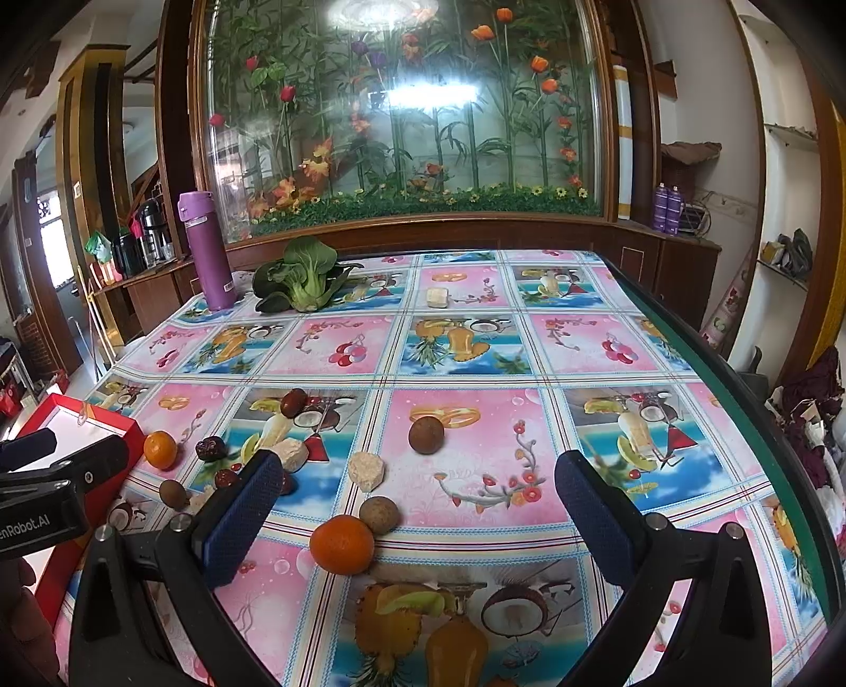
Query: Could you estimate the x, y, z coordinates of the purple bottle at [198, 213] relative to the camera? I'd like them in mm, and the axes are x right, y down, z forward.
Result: (-364, -238, 408)
